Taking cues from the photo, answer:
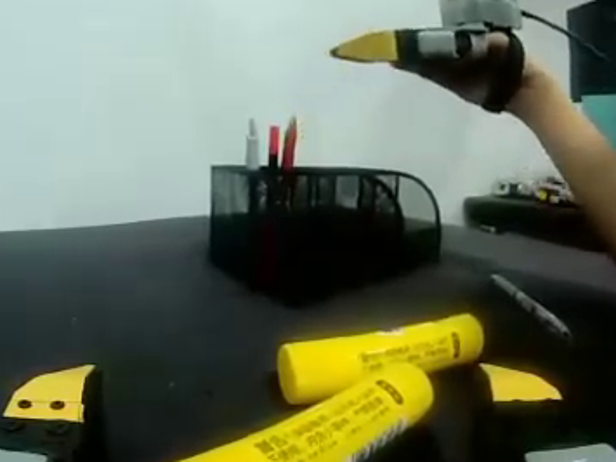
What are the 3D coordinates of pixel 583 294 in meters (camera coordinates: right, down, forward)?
(0.274, 0.066, 0.284)

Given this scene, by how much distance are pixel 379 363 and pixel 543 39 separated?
6.998ft

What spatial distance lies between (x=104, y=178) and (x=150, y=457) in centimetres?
52.0

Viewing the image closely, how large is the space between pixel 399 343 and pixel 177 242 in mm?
355

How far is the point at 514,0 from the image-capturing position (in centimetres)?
25.0

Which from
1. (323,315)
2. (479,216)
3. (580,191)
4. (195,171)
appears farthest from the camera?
(479,216)

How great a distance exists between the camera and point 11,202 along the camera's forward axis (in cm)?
42.1

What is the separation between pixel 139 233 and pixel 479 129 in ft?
4.066

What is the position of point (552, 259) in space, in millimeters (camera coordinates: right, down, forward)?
(333, 43, 418)

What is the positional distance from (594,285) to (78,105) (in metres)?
0.730

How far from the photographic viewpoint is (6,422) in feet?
0.207

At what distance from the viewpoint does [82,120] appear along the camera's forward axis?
0.475 meters

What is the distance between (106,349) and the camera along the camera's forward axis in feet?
0.591

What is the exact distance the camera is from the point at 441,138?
1.094m

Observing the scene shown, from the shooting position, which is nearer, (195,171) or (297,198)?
(297,198)

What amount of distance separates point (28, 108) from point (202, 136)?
12.27 inches

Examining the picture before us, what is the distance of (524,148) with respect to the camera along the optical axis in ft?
5.095

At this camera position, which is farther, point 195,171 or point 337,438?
point 195,171

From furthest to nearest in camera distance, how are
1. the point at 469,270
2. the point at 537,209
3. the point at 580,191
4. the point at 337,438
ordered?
the point at 537,209
the point at 469,270
the point at 580,191
the point at 337,438

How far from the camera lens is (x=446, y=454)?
0.118 meters

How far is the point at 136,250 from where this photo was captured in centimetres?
39.4

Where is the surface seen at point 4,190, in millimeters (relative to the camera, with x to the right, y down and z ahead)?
(-454, -55, 410)

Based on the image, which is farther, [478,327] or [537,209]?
[537,209]
